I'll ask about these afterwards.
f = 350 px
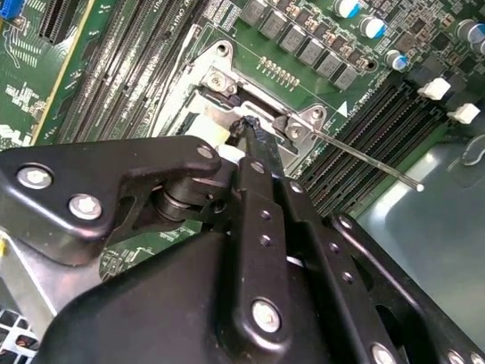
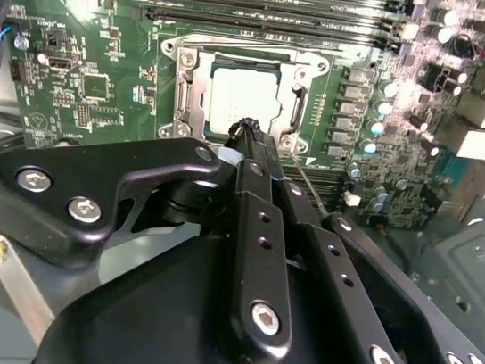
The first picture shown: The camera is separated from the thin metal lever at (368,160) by 0.187 m.
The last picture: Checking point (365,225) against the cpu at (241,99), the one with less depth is the cpu at (241,99).
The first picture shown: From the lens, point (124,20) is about 0.149 m away.
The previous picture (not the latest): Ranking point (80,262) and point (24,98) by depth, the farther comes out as point (24,98).
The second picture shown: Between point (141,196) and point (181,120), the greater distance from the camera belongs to point (181,120).
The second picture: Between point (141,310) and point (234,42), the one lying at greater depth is point (234,42).
